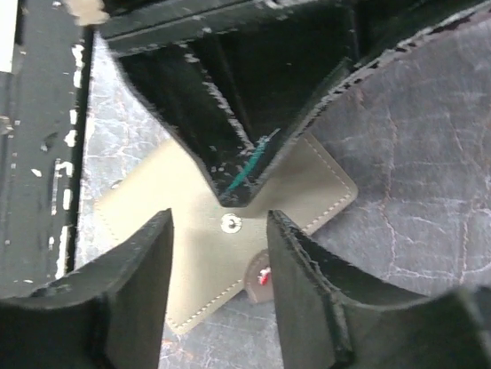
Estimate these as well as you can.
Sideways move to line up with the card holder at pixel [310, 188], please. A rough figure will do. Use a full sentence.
Lining my fingers up with the card holder at pixel [310, 188] takes a sideways move of 4 cm to the right.
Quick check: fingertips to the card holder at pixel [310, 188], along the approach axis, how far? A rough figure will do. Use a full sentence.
Ignoring sideways offset, the card holder at pixel [310, 188] is ahead of the fingertips along the approach axis by 2 cm.
